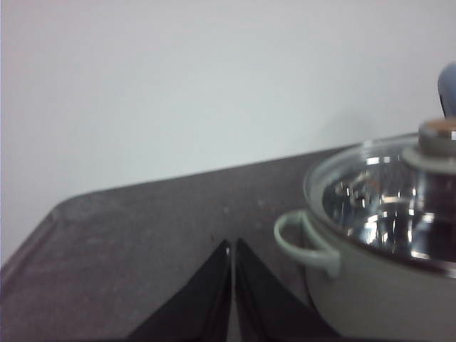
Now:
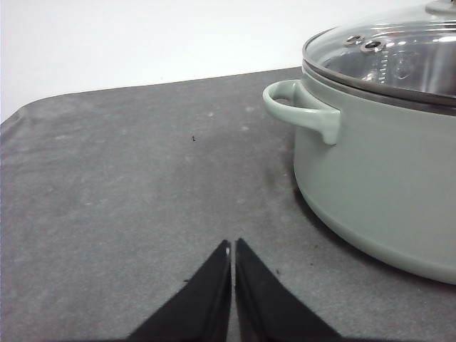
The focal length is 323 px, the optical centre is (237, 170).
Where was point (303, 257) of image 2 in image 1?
out of view
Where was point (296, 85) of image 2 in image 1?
[301, 218]
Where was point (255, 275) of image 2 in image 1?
on the gripper
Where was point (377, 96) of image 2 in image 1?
[366, 250]
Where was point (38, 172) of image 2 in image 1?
[74, 281]
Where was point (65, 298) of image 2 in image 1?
out of view
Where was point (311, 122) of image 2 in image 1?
[316, 262]
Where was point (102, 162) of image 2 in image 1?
[131, 268]
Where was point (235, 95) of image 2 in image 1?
[247, 187]
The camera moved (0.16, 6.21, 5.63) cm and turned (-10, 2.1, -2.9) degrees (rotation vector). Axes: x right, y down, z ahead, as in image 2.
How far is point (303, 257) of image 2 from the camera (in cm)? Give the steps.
Same point in image 1: out of view, so can't triangulate
Depth by eye ≈ 27.0 cm
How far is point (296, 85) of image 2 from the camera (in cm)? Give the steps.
Same point in image 1: (301, 218)
Lens distortion: small
Corrected for the turn = (301, 218) rotated by (10, -2.1, 2.9) degrees = (287, 164)
Shift in y = 164 − 85 = 79 px
Pixels from centre = 164 − 170 = -6 px
Depth = (focal length × move down − pixels from centre × move ahead) ÷ shift = (323 × 6.21 − (-6) × 5.63) ÷ 79 = (2005.83 − (-33.78)) ÷ 79 = 2039.61 ÷ 79 = 25.8 cm
